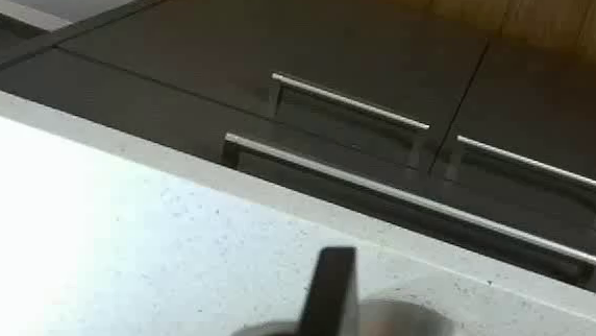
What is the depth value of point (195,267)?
Around 63.6 centimeters
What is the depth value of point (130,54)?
Around 85.3 centimeters
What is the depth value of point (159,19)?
Around 98.2 centimeters
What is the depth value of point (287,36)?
Around 103.0 centimeters
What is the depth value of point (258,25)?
Around 104.2 centimeters
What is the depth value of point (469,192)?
Around 68.1 centimeters
